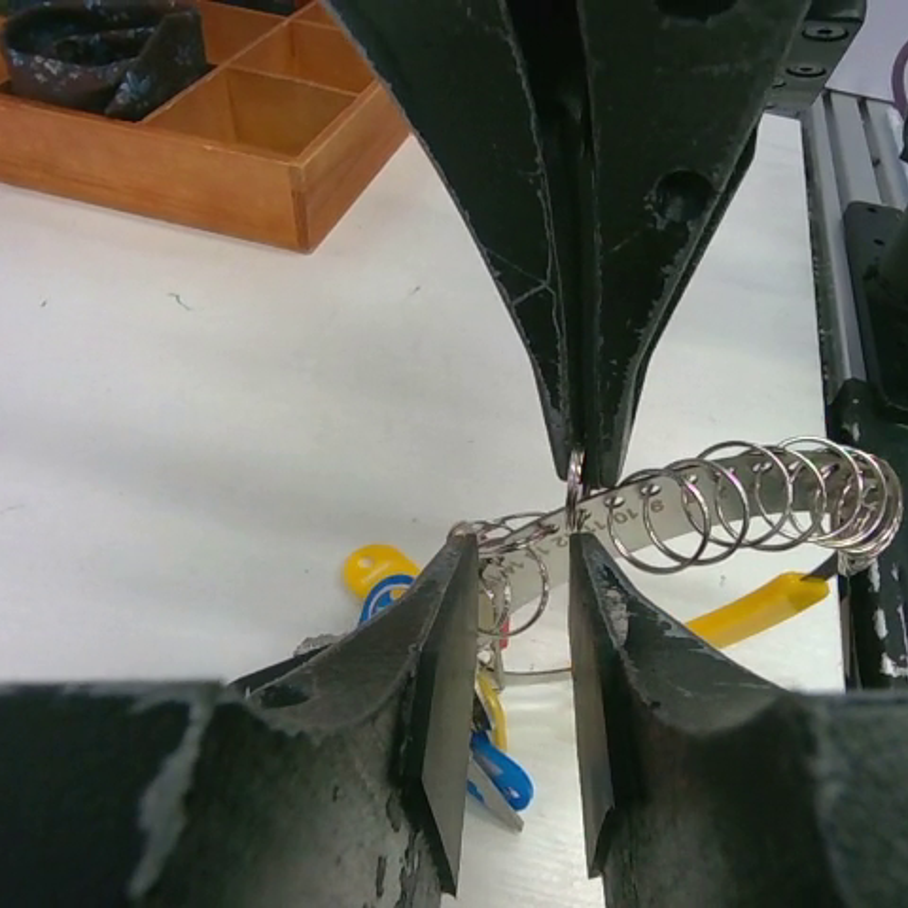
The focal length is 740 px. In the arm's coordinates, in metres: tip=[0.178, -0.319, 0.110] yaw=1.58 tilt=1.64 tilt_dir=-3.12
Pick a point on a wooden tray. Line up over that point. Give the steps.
Wooden tray: pixel (226, 180)
Where the gripper would land: (521, 547)
Gap right in the image ≈ -0.144 m
Gap up in the image ≈ 0.256 m
Image right, in the arm's axes = (cos(yaw), sin(yaw)) = (cos(1.58), sin(1.58)) = (-0.009, 1.000)
Image up, in the arm's axes = (-sin(yaw), cos(yaw)) = (-1.000, -0.009)
Move = gap right · image right + gap up · image up = -0.144 · (-0.009, 1.000) + 0.256 · (-1.000, -0.009) = (-0.255, -0.146) m
Target = tip + move = (0.178, -0.319) + (-0.255, -0.146) = (-0.077, -0.465) m
Distance to move = √((-0.255)² + (-0.146)²) = 0.294 m
Lined up to begin with (within 0.02 m)? 0.294 ≥ 0.02, so no
